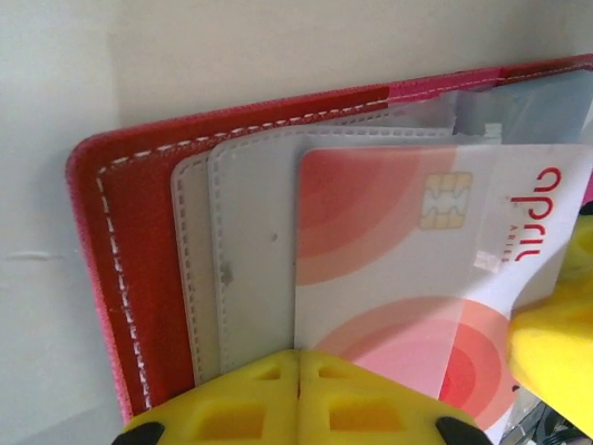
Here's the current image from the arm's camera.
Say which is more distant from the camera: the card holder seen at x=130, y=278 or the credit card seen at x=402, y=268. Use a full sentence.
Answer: Out of the card holder seen at x=130, y=278 and the credit card seen at x=402, y=268, the one further from the camera is the credit card.
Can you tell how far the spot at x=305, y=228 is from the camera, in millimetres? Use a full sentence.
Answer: The z-distance from the camera to the spot at x=305, y=228 is 78 millimetres.
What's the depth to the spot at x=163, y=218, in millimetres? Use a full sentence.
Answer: From where the picture was taken, the spot at x=163, y=218 is about 62 millimetres away.
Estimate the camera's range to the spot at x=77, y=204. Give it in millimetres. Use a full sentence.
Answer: From the viewpoint of this photo, the spot at x=77, y=204 is 56 millimetres away.
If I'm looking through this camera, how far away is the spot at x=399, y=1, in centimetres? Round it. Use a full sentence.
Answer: The range from the camera to the spot at x=399, y=1 is 8 centimetres.
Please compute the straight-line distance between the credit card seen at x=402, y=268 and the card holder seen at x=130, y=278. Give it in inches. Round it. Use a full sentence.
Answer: The Euclidean distance from the credit card seen at x=402, y=268 to the card holder seen at x=130, y=278 measures 2 inches.
